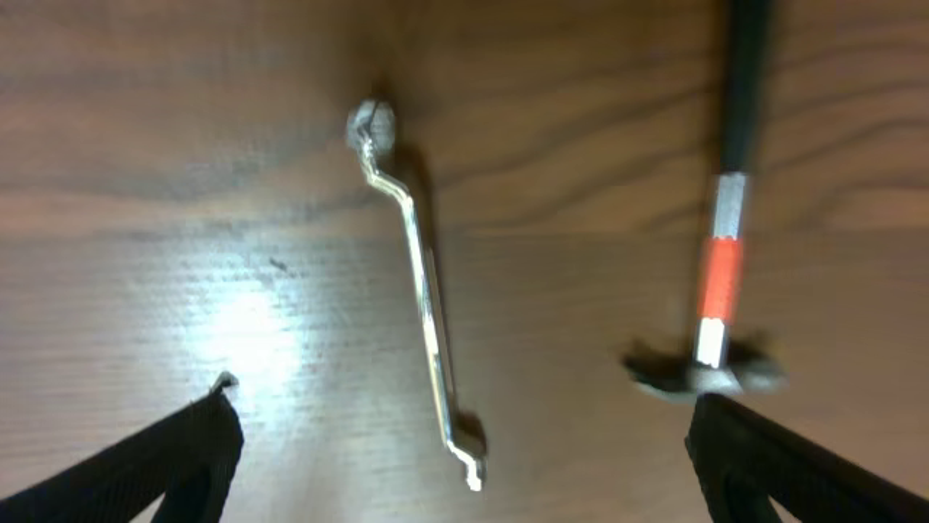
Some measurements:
The wrench at (372,124) is located 0.102 meters from the end effector's fingertips.
